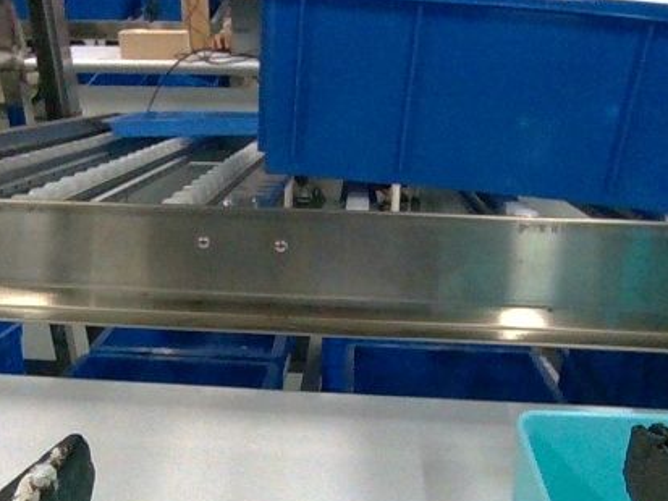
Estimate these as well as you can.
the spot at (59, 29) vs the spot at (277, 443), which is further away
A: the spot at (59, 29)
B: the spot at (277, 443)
A: the spot at (59, 29)
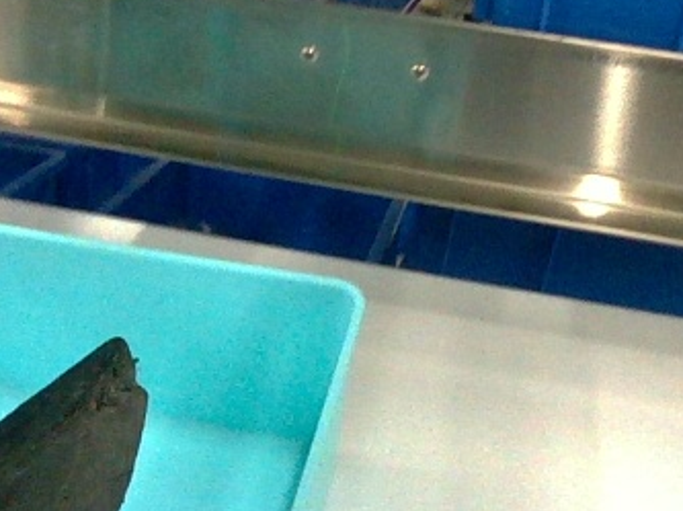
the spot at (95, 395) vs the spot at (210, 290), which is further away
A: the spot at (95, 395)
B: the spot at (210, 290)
B: the spot at (210, 290)
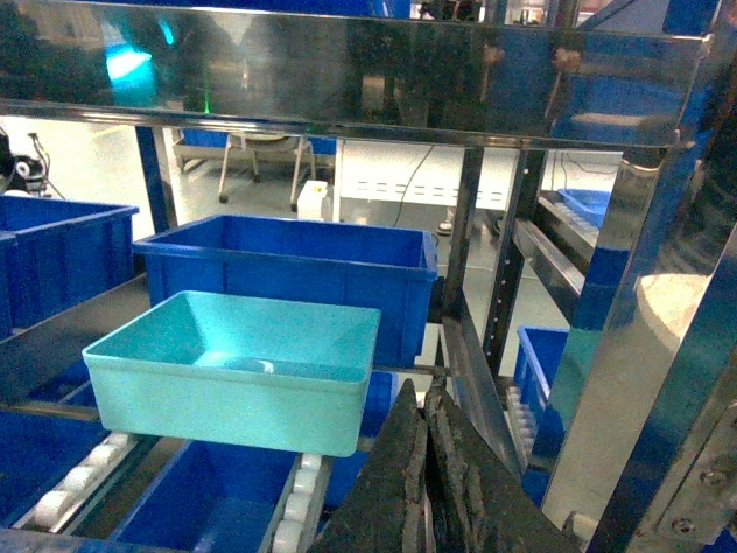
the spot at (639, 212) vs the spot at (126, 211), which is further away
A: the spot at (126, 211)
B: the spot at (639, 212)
A: the spot at (126, 211)
